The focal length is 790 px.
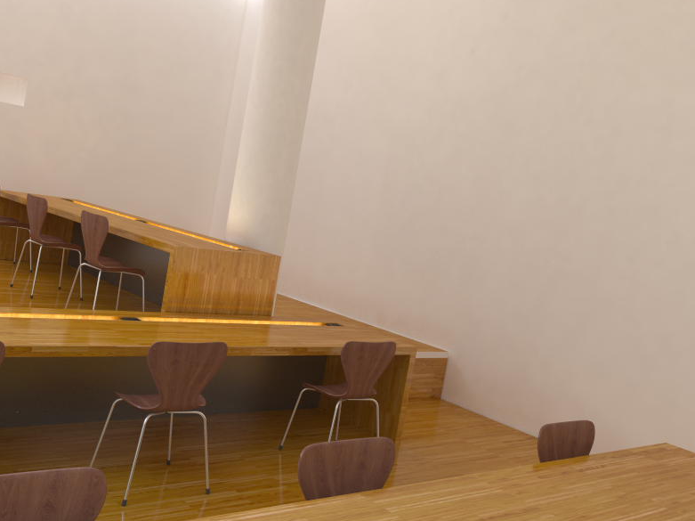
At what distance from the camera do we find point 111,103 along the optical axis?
783 centimetres

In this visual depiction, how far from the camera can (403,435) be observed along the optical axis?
5013 millimetres

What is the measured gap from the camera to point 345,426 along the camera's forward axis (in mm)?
4998

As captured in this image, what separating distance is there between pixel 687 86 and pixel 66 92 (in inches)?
216

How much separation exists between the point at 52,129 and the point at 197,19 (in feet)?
6.46

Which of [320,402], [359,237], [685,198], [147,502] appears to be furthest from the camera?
[359,237]

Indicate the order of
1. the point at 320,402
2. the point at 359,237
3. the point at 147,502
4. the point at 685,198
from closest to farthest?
the point at 147,502
the point at 685,198
the point at 320,402
the point at 359,237

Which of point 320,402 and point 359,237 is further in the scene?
point 359,237

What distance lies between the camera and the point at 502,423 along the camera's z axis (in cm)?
578

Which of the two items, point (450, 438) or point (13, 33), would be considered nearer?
point (450, 438)

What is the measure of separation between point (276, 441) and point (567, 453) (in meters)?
1.86

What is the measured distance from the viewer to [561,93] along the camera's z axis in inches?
221

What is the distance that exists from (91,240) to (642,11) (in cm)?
384

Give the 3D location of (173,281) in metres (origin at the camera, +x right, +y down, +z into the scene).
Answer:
(-0.99, 0.12, 4.47)

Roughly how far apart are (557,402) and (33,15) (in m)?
5.68

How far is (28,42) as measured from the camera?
7.20 meters

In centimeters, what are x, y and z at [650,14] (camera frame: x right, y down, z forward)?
(197, -160, 516)

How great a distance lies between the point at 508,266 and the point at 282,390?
1937 mm

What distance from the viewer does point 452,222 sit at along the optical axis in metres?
6.25

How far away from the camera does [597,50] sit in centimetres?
542

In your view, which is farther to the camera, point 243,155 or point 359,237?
point 359,237

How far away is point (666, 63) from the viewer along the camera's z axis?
16.6ft

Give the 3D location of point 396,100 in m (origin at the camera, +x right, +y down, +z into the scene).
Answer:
(0.42, -1.39, 6.82)
